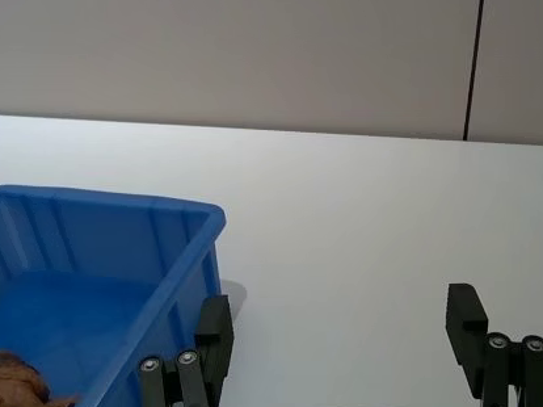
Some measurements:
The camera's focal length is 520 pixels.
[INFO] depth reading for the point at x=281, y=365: 32.6cm
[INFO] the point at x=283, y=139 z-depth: 56.2cm
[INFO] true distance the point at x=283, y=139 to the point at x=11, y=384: 35.7cm
